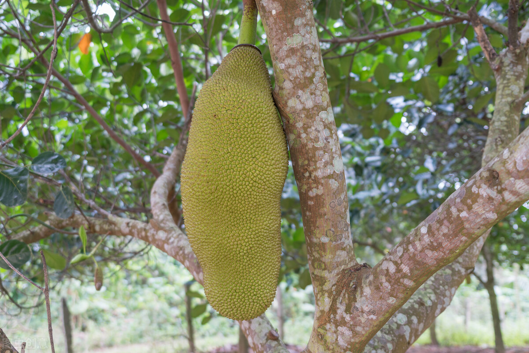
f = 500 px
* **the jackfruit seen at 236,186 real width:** 0.209 m.
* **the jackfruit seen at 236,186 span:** 0.561 m.
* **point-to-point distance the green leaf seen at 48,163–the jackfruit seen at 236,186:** 0.540 m.
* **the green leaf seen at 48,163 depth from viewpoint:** 1.250 m.
